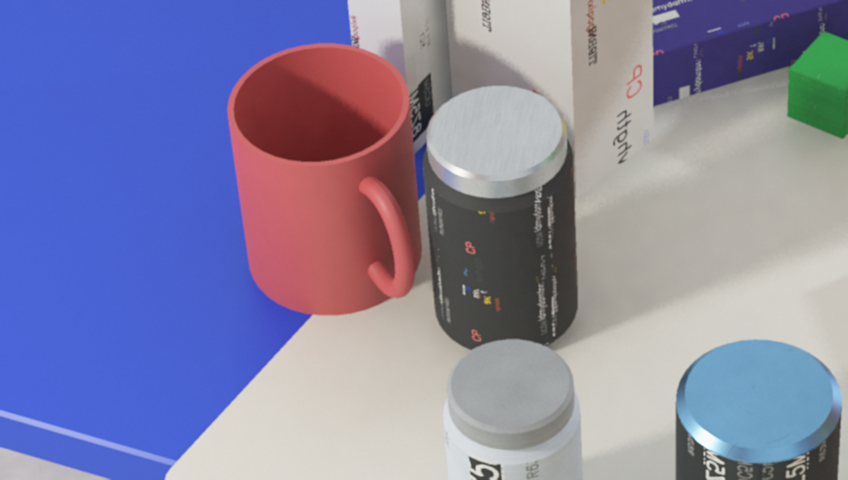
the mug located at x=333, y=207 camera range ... 1.50 meters
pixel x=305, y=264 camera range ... 1.53 meters
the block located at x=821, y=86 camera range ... 1.61 meters
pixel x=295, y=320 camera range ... 1.55 meters
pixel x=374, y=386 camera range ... 1.52 meters
